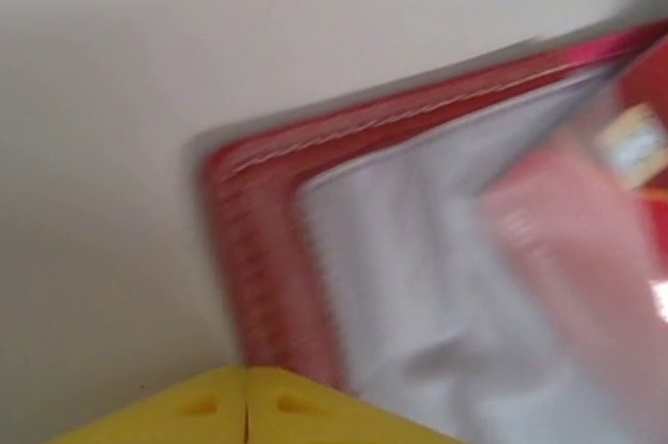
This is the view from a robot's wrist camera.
[INFO] TCP advance needed to reach the white inner sleeve at 450,344: 11 millimetres.
[INFO] the white inner sleeve at 450,344 sideways correction: Right by 30 millimetres.
